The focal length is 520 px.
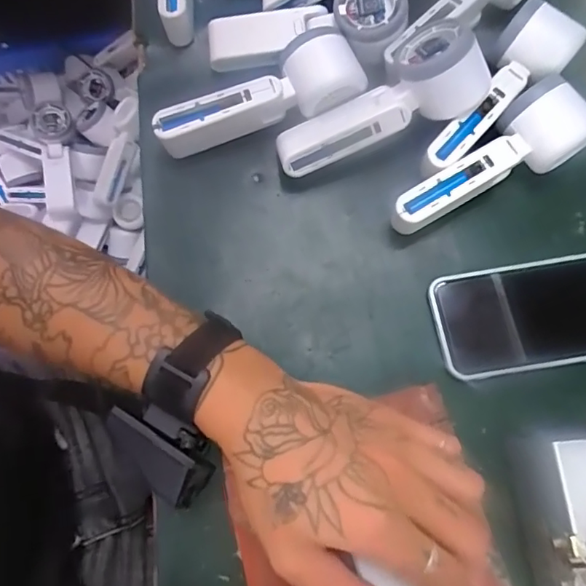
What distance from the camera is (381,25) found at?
0.379 metres

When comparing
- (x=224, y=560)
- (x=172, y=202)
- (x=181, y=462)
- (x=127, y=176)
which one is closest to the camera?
(x=181, y=462)

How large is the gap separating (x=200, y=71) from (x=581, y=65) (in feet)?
1.053

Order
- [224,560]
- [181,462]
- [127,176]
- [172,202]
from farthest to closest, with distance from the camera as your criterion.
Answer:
[127,176]
[172,202]
[224,560]
[181,462]

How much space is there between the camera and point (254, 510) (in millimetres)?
289

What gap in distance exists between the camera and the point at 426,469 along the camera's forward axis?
0.296 meters

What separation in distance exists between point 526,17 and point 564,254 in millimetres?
181

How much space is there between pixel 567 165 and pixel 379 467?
0.937 feet

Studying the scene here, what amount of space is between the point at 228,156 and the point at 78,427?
0.938ft

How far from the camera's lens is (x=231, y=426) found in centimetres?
29.9

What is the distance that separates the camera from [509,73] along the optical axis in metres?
0.378

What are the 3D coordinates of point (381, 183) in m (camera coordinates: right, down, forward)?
(0.070, -0.088, 0.407)

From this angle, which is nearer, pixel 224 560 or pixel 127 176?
pixel 224 560

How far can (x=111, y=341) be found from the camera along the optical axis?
1.027ft

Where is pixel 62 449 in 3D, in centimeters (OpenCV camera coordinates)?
(-20.5, 13.6, 48.5)

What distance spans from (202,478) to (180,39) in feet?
1.146

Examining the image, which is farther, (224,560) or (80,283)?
(224,560)

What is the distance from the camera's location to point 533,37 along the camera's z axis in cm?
37.4

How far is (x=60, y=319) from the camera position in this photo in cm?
31.8

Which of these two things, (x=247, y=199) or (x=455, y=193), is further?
(x=247, y=199)

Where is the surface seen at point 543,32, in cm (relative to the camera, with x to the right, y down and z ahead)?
(19.0, -19.7, 37.2)

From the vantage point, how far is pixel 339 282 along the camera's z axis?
15.67 inches

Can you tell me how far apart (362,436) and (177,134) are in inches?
9.87
